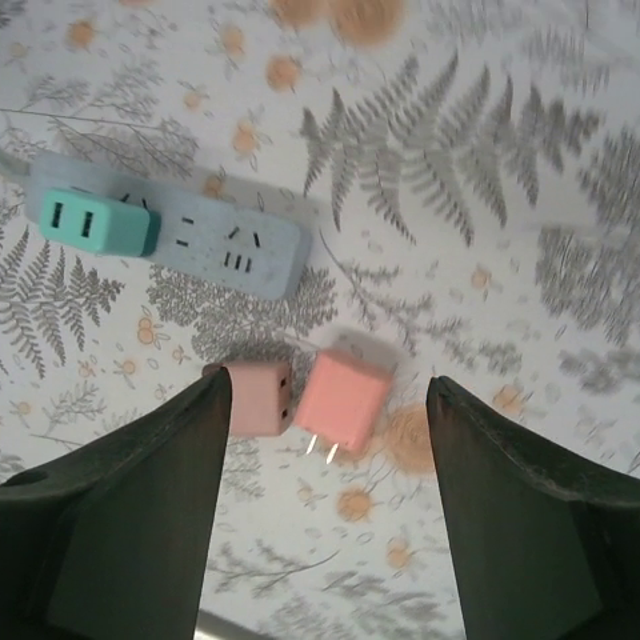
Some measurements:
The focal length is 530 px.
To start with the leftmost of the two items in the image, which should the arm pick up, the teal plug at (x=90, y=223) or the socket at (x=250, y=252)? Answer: the teal plug
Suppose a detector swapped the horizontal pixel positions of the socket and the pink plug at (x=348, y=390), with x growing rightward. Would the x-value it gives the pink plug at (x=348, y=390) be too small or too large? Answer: too small
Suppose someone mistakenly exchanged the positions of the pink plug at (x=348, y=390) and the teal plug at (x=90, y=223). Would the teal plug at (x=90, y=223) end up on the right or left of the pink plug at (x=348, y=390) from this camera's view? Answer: right
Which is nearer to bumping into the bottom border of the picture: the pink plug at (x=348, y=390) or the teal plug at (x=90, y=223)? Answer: the pink plug
